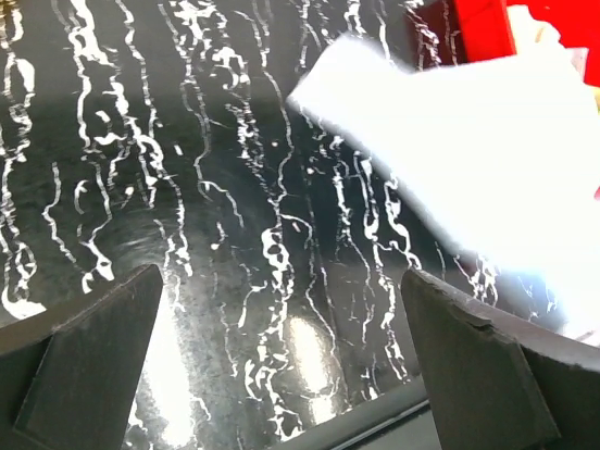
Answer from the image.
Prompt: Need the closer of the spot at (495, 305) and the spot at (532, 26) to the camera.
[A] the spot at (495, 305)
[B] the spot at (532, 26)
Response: A

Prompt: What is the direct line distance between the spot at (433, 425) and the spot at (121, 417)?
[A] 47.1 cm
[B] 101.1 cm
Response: A

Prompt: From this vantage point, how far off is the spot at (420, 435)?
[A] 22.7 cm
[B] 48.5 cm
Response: B

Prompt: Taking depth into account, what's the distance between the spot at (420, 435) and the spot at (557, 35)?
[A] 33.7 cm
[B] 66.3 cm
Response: B

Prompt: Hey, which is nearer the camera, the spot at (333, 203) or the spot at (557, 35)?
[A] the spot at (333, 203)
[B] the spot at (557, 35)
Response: A

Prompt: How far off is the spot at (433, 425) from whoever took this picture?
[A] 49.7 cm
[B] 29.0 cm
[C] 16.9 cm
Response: A

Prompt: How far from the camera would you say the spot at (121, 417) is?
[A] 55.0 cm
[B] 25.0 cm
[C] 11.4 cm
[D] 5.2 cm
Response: C

